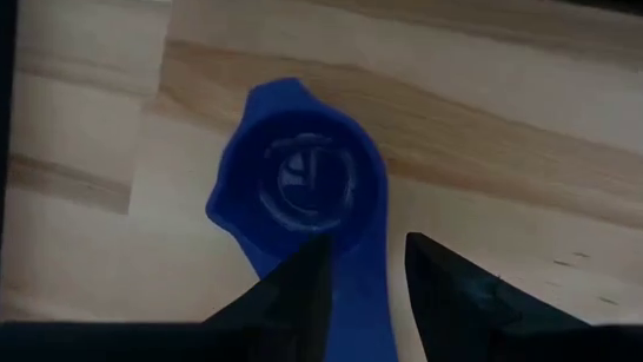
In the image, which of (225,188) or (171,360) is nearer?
(171,360)

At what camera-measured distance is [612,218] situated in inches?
4.99

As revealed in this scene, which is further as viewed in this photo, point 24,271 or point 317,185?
point 24,271

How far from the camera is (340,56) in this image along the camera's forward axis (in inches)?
5.30

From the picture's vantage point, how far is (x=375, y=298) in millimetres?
134

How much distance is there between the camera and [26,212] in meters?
0.164

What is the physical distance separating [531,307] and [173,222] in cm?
13.1

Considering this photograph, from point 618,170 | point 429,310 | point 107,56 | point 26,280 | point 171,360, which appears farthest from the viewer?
point 26,280

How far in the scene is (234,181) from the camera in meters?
0.129

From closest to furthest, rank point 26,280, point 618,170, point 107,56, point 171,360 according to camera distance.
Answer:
point 171,360 < point 618,170 < point 107,56 < point 26,280

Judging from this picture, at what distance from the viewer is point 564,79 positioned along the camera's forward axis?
0.405ft

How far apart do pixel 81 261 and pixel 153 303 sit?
0.116 feet

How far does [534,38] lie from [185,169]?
0.437ft

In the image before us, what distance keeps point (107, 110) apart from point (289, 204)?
8.1 cm

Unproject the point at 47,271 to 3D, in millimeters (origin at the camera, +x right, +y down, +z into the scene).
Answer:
(-117, 39, 166)

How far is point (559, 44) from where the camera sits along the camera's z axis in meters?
0.122

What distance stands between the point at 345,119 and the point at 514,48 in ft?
0.204

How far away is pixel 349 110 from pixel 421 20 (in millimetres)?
39

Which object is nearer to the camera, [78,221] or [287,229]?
[287,229]

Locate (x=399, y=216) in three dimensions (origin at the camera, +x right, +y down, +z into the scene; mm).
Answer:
(29, 13, 139)

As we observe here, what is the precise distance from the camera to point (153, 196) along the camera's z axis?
153 millimetres

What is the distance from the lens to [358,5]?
131 millimetres

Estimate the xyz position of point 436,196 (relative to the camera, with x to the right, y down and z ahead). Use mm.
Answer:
(42, 6, 136)
